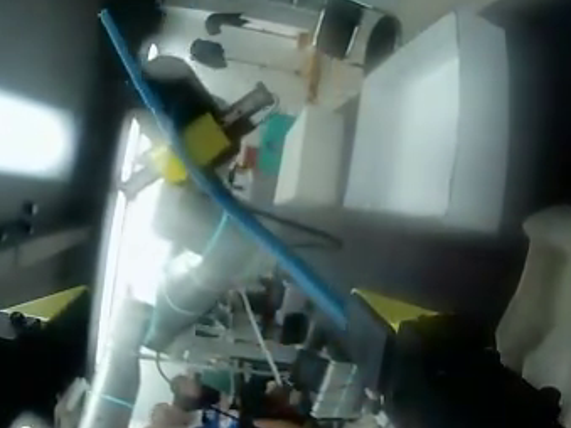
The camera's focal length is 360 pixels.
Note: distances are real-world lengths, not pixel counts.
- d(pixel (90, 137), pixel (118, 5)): 6 feet
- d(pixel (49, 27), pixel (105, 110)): 5 feet
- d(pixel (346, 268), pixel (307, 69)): 14 feet
